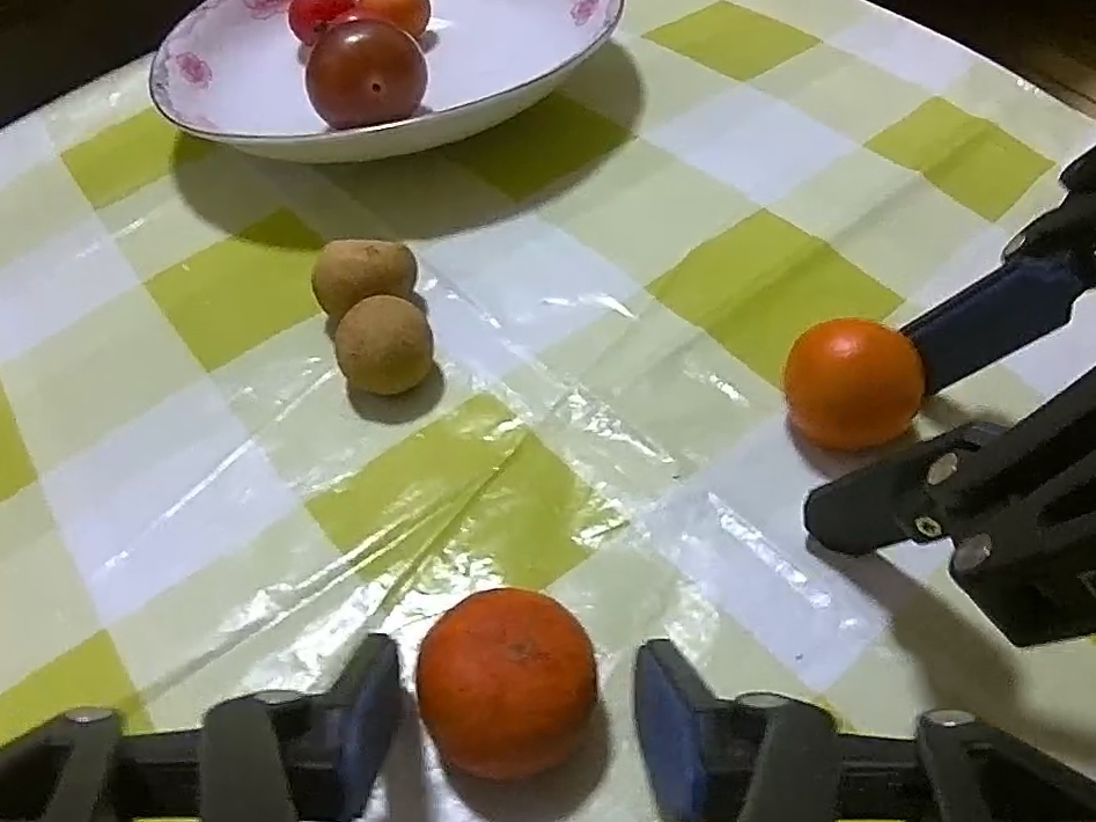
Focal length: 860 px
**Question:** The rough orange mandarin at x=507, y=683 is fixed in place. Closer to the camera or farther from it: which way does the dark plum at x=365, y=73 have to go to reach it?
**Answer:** closer

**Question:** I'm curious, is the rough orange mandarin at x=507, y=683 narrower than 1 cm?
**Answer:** no

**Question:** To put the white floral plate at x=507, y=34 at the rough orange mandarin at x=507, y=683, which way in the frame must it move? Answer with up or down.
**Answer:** down

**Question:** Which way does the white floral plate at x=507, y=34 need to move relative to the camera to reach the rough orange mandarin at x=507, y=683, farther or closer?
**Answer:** closer

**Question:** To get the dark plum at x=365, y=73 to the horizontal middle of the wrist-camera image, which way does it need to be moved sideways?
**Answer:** right

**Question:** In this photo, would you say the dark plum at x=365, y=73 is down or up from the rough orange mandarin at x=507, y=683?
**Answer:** up

